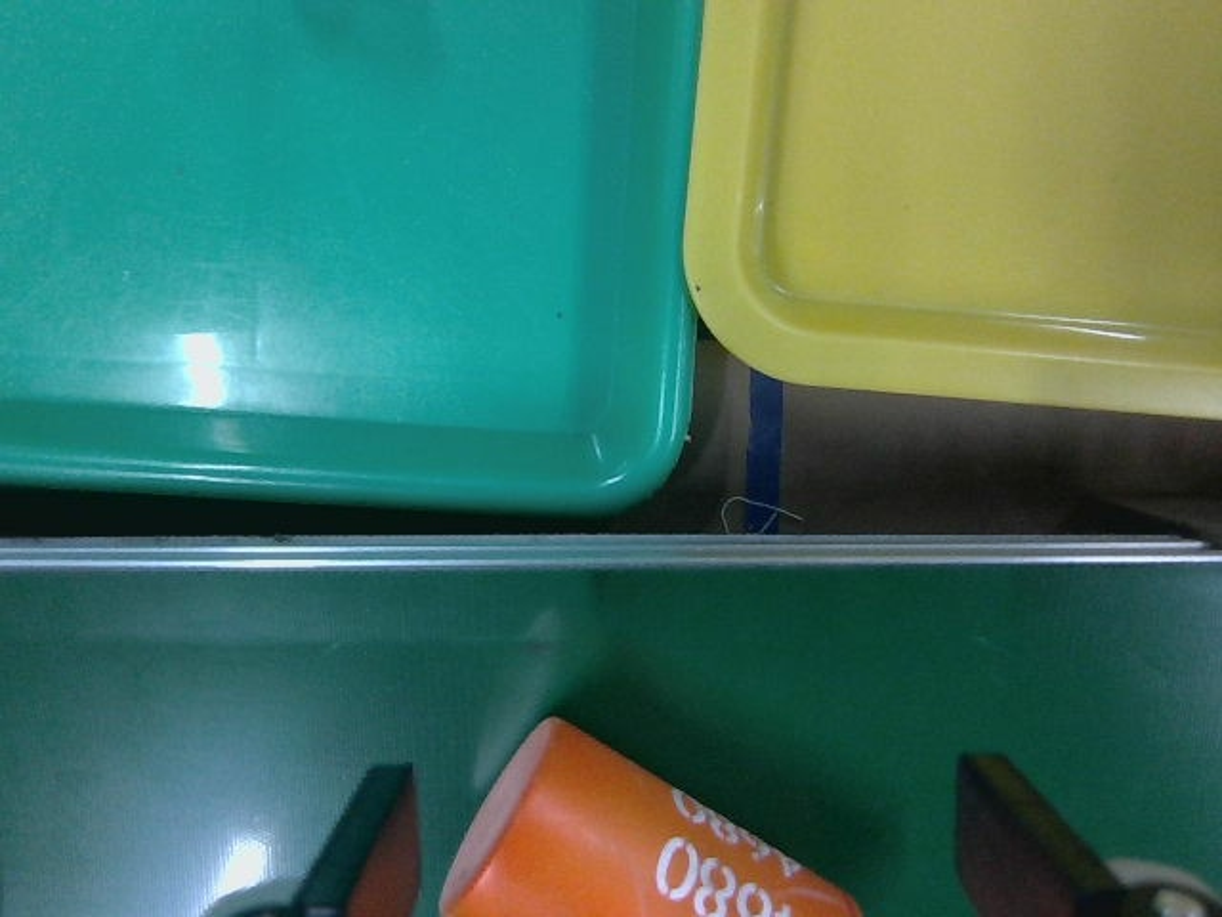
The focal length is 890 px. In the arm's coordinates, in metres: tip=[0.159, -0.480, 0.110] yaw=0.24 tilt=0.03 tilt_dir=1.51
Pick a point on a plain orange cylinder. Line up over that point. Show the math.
Plain orange cylinder: at (579, 835)
Spot straight below the gripper: (666, 697)
Gap right in the picture ≈ -0.020 m
Gap up in the picture ≈ -0.017 m
Picture right, in the arm's axes = (cos(yaw), sin(yaw)) = (cos(0.24), sin(0.24)) = (0.971, 0.238)
Picture up, in the arm's axes = (-sin(yaw), cos(yaw)) = (-0.238, 0.971)
Move = gap right · picture right + gap up · picture up = -0.020 · (0.971, 0.238) + (-0.017) · (-0.238, 0.971) = (-0.015, -0.021) m
Goal = tip + move = (0.159, -0.480) + (-0.015, -0.021) = (0.144, -0.501) m
Length of the move = √((-0.015)² + (-0.021)²) = 0.026 m
Lined up before the move (within 0.02 m)? 0.026 ≥ 0.02, so no
